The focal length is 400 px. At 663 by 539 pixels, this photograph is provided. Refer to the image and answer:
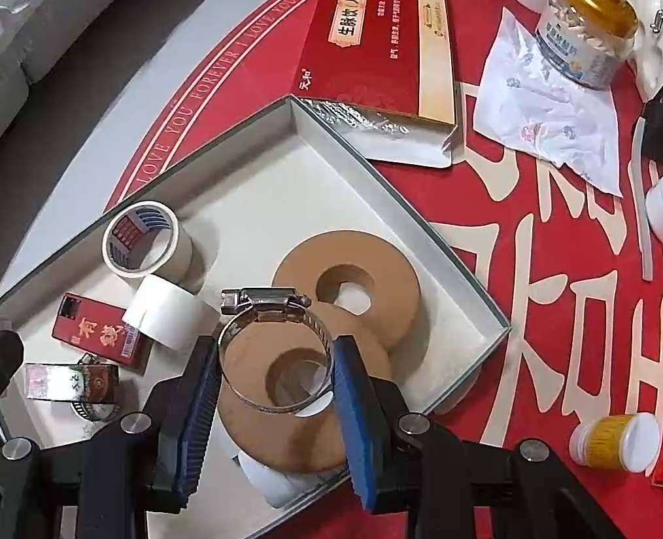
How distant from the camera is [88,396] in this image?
0.192m

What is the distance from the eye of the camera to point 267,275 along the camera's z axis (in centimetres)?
24.6

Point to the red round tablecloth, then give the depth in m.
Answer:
[554, 320], 0.248 m

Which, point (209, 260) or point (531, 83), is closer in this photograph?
point (209, 260)

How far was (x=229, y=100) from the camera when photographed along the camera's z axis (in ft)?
0.981

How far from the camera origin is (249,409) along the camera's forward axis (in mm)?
174

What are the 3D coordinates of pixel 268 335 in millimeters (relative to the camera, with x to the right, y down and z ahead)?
(-30, 32, 191)

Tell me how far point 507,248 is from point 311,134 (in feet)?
0.519

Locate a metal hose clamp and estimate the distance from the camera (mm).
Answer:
(276,353), 187 mm

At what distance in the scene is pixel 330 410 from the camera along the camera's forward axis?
0.568 feet

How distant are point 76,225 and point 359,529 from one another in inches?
31.10

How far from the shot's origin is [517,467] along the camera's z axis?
0.070m

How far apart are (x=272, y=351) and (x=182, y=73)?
919mm

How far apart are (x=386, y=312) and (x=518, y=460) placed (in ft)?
0.472

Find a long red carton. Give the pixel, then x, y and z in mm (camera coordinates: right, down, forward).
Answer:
(377, 39), at (44, -190, 298)

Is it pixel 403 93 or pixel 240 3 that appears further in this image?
pixel 240 3

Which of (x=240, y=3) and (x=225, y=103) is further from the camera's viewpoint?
(x=240, y=3)

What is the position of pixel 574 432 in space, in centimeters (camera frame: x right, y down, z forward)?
(16.7, 11.0, 22.1)

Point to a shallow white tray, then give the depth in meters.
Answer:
(399,207), 0.238 meters

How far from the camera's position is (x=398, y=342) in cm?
20.7

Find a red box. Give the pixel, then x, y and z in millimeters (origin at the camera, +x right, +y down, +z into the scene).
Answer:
(102, 337), at (-138, 44, 216)

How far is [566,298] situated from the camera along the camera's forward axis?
0.831 ft
